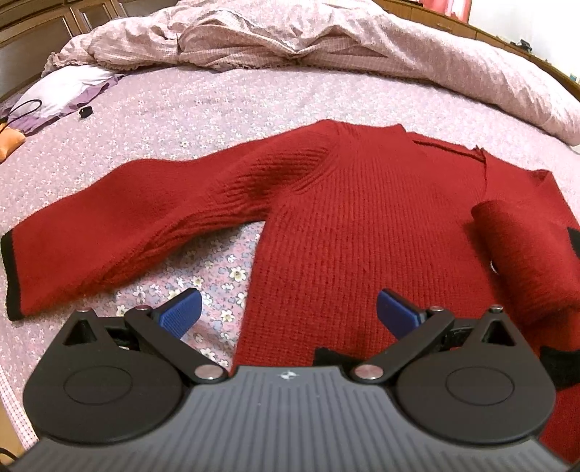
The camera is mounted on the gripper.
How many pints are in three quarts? There are six pints in three quarts.
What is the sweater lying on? A floral bedsheet
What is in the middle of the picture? A red sweater
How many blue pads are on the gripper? Two
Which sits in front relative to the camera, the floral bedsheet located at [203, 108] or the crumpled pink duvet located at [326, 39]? The floral bedsheet.
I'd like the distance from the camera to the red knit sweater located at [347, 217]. 8.8 inches.
